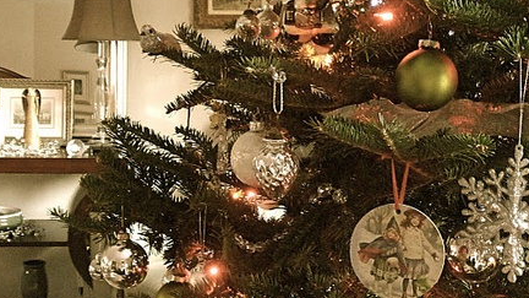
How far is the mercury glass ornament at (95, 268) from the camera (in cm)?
107.5
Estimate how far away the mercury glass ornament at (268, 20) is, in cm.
108.7
